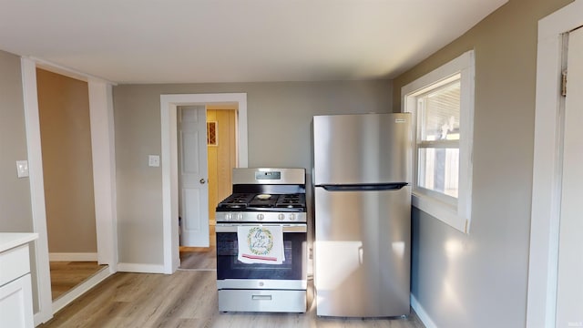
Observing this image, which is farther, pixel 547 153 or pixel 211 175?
pixel 211 175

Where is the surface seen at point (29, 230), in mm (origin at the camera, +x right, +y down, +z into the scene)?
(-1989, 508, 2205)

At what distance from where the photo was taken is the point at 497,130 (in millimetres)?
1432

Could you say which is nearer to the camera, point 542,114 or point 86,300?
point 542,114

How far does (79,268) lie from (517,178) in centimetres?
397

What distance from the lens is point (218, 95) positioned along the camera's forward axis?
309 centimetres

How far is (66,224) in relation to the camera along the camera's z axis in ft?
11.1

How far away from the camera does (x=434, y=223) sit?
2.10 metres

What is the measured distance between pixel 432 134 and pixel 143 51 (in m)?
2.30

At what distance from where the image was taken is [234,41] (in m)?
1.87

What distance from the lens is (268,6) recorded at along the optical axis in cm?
140

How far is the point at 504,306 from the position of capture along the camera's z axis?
54.9 inches

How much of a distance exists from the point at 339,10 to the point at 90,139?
312cm

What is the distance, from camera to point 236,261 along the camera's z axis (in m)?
2.35

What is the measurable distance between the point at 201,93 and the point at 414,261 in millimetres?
2626

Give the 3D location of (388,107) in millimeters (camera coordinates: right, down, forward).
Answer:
(1032, -605, 3088)

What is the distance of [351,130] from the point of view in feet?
7.20

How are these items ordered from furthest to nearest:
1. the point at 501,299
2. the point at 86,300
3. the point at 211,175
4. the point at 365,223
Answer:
the point at 211,175
the point at 86,300
the point at 365,223
the point at 501,299

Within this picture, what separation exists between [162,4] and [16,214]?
195cm

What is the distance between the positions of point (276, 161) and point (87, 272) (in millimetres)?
2277

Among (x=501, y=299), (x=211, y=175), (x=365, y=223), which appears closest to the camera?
(x=501, y=299)

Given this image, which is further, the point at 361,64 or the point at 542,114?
the point at 361,64

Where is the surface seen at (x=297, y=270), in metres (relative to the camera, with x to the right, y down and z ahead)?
(0.05, 0.86, 2.34)
